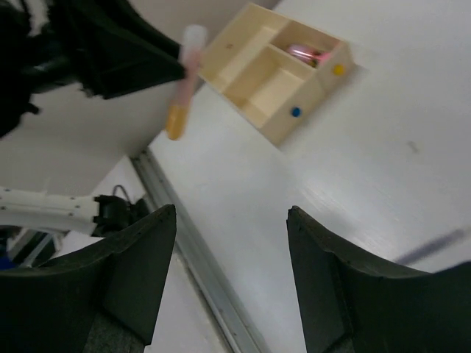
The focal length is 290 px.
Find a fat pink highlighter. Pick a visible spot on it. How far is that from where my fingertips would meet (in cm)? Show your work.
Where the fingertips would meet: at (230, 211), depth ≈ 14.9 cm
Fat pink highlighter: at (195, 34), depth ≈ 24.8 cm
Forward = object depth − fingertip depth = 24.8 − 14.9 = 9.9 cm
Right of the fingertips ≈ -3.4 cm
Down from the fingertips ≈ -14.0 cm
Distance = √(forward² + right² + down²) = √(9.9² + (-3.4)² + (-14.0)²) = 17.5 cm
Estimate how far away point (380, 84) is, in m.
0.529
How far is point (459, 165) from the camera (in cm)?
41.0
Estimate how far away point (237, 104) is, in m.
0.683
